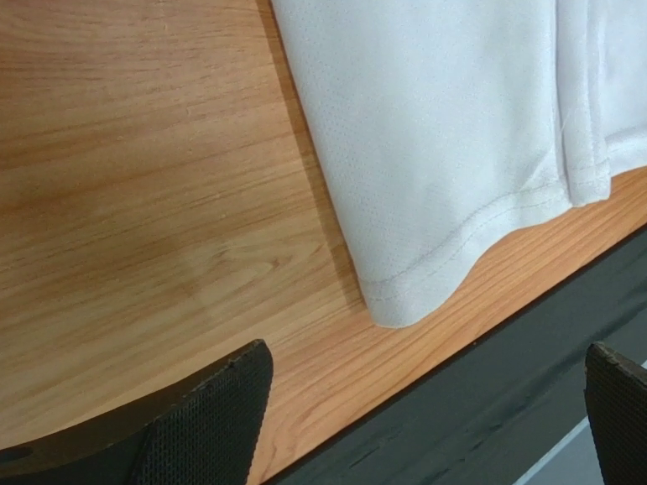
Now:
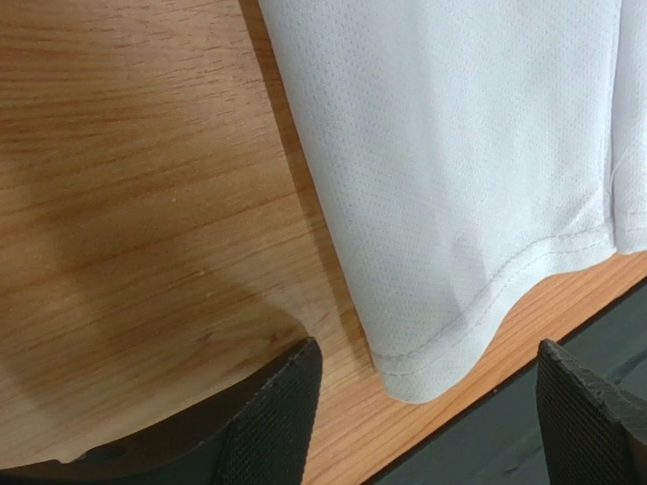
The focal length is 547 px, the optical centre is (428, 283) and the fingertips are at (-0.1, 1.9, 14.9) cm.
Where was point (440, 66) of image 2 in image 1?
[407, 32]
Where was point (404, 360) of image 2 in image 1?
[387, 284]
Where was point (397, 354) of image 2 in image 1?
[381, 279]
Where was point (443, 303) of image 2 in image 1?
[419, 237]
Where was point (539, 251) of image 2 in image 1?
[503, 205]
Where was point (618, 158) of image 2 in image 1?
[565, 118]
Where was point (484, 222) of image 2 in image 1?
[453, 173]
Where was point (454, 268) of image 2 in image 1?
[427, 209]
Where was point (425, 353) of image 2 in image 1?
[405, 278]
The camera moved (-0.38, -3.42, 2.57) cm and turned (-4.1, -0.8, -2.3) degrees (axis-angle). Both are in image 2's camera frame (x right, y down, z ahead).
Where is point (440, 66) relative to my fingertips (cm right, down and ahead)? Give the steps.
Same point in image 1: (407, 32)
Lens distortion: small
Corrected for the turn = (407, 32) rotated by (4.1, 0.8, 2.3) degrees = (425, -18)
Shift in y = -18 − 66 = -84 px
Pixels from centre = -18 − 283 = -301 px
Depth = (focal length × move down − pixels from centre × move ahead) ÷ shift = (547 × (-3.42) − (-301) × 2.57) ÷ (-84) = (-1870.74 − (-773.57)) ÷ (-84) = -1097.17 ÷ (-84) = 13.1 cm
Right of the camera = (x − centre x) × depth ÷ focal length = (440 − 428) × 13.1 ÷ 547 = 0.3 cm
Down from the camera = (y − centre y) × depth ÷ focal length = (66 − 283) × 13.1 ÷ 547 = -5.2 cm
From the fingertips = (right, down, depth) − fingertips = (0.3, -5.2, 13.1) − (-0.1, 1.9, 14.9) = (0.4, -7.1, -1.8) cm
Between the fingers? no
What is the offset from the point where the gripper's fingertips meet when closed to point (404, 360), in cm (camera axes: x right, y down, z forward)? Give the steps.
Same point in image 1: (387, 284)
Lens distortion: small
Corrected for the turn = (387, 284) rotated by (4.1, 0.8, 2.3) degrees = (395, 243)
Shift in y = 243 − 360 = -117 px
Pixels from centre = 243 − 283 = -40 px
Depth = (focal length × move down − pixels from centre × move ahead) ÷ shift = (547 × (-3.42) − (-40) × 2.57) ÷ (-117) = (-1870.74 − (-102.8)) ÷ (-117) = -1767.94 ÷ (-117) = 15.1 cm
Right of the camera = (x − centre x) × depth ÷ focal length = (404 − 428) × 15.1 ÷ 547 = -0.7 cm
Down from the camera = (y − centre y) × depth ÷ focal length = (360 − 283) × 15.1 ÷ 547 = 2.1 cm
From the fingertips = (right, down, depth) − fingertips = (-0.7, 2.1, 15.1) − (-0.1, 1.9, 14.9) = (-0.6, 0.2, 0.2) cm
Between the fingers? yes
